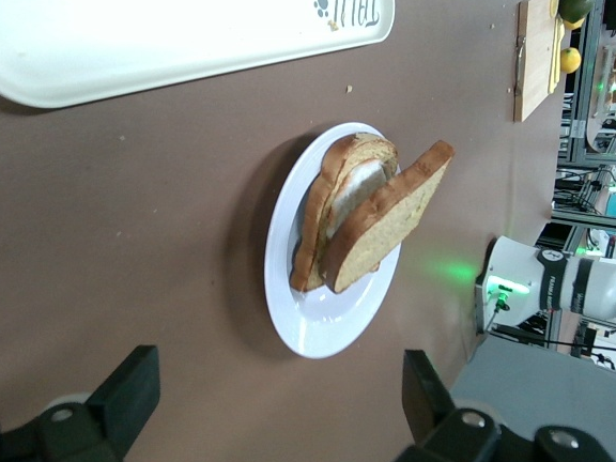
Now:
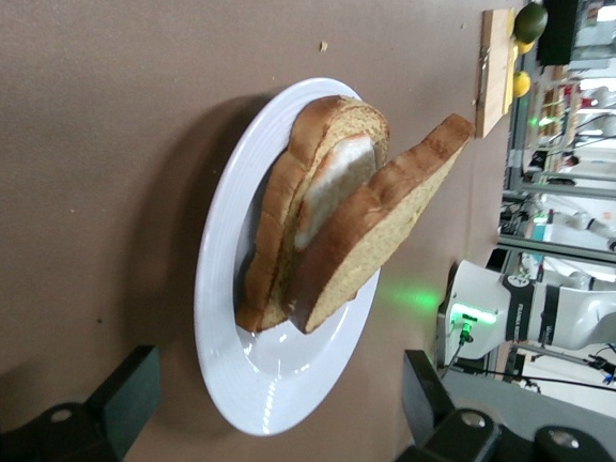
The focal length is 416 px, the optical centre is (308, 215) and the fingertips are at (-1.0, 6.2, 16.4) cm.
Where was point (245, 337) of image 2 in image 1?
[296, 295]
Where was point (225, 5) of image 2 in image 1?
[277, 86]
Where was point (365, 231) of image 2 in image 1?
[365, 230]
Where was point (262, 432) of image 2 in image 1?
[308, 355]
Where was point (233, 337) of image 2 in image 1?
[288, 294]
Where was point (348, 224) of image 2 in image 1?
[354, 225]
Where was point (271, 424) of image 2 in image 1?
[314, 351]
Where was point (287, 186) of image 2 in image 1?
[319, 199]
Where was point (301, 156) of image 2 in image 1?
[328, 179]
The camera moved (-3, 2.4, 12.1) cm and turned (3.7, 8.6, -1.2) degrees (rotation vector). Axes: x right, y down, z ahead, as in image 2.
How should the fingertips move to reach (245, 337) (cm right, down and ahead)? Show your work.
In image 1: (296, 295)
Lens distortion: small, but the shift is too small to rely on once the turn is undone
Estimated depth ≈ 23.7 cm
Right of the camera = (x - centre x) × depth / focal length = (245 - 308) × 23.7 / 416 = -3.6 cm
Down from the camera = (y - centre y) × depth / focal length = (337 - 215) × 23.7 / 416 = 7.0 cm
From the fingertips = (right, down, depth) - fingertips = (-3.6, 7.0, 23.7) - (-1.0, 6.2, 16.4) = (-2.6, 0.8, 7.3) cm
Between the fingers? no
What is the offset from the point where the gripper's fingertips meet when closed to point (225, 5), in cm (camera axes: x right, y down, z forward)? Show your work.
In image 1: (277, 86)
Lens distortion: small
With the camera's turn undone = (277, 86) rotated by (-3.7, -8.6, 1.2) degrees = (217, 111)
Shift in y = 111 - 5 = 106 px
Pixels from centre = 111 - 215 = -104 px
Depth = (focal length × move down - pixels from centre × move ahead) / shift = (416 × 2.4 - (-104) × 12.1) / 106 = (998.4 - (-1258.4)) / 106 = 2256.8 / 106 = 21.3 cm
Right of the camera = (x - centre x) × depth / focal length = (225 - 308) × 21.3 / 416 = -4.2 cm
Down from the camera = (y - centre y) × depth / focal length = (5 - 215) × 21.3 / 416 = -10.8 cm
From the fingertips = (right, down, depth) - fingertips = (-4.2, -10.8, 21.3) - (-1.0, 6.2, 16.4) = (-3.2, -17.0, 4.9) cm
Between the fingers? no
